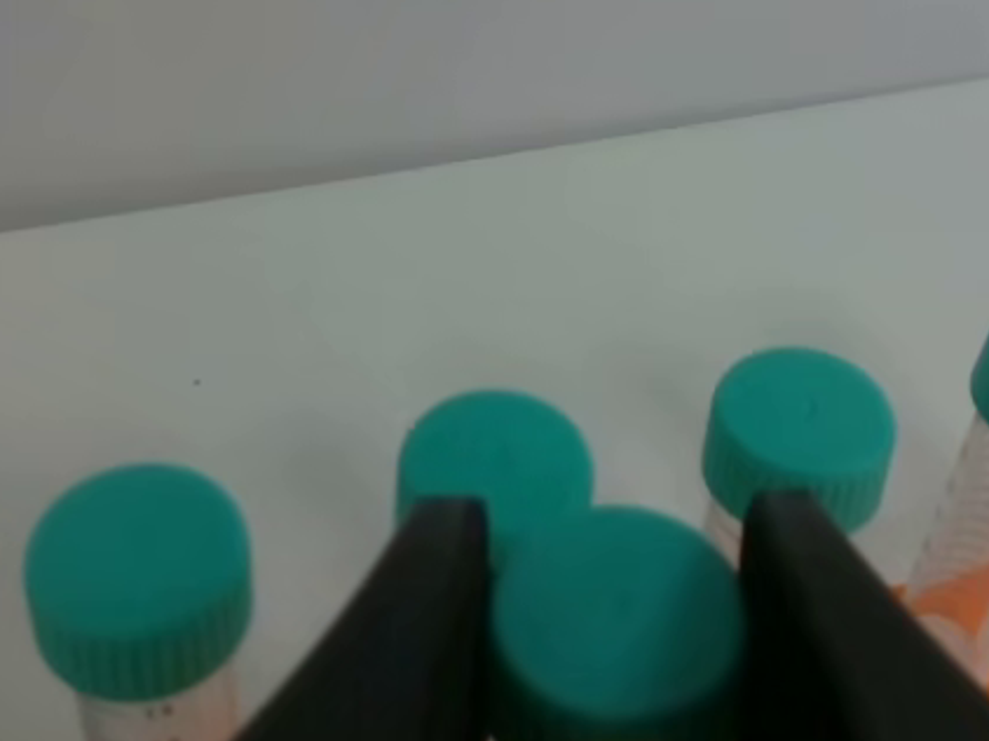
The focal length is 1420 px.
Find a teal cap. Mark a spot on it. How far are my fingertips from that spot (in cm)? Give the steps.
Where the fingertips would meet: at (616, 596), depth ~ 12.4 cm
Teal cap: at (139, 556), depth ~ 13.1 cm
Ahead = object depth - fingertip depth = 13.1 - 12.4 = 0.7 cm
Right of the fingertips ~ -4.3 cm
Down from the fingertips ~ -0.2 cm
Distance = sqrt(ahead**2 + right**2 + down**2) = sqrt(0.7**2 + (-4.3)**2 + (-0.2)**2) = 4.4 cm
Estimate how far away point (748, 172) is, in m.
0.381
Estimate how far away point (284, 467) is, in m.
0.283
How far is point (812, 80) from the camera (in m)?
0.411
